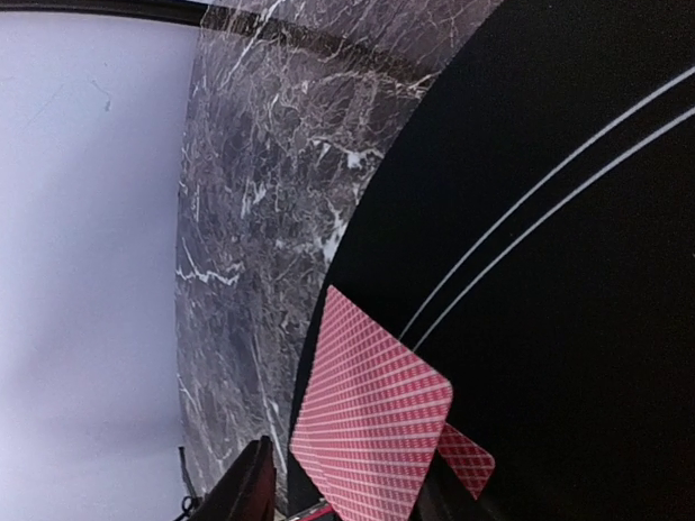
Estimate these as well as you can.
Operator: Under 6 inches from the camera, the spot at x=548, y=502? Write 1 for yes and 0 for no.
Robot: 1
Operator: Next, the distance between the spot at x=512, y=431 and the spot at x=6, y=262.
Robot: That's roughly 23.6 inches.
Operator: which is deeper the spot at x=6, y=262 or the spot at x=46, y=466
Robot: The spot at x=46, y=466 is further away.
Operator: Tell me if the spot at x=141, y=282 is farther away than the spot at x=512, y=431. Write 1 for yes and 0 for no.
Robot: 1
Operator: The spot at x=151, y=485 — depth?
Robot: Maybe 22.5 inches.
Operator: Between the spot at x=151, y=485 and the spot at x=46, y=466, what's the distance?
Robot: Around 8.0 inches, point to point.
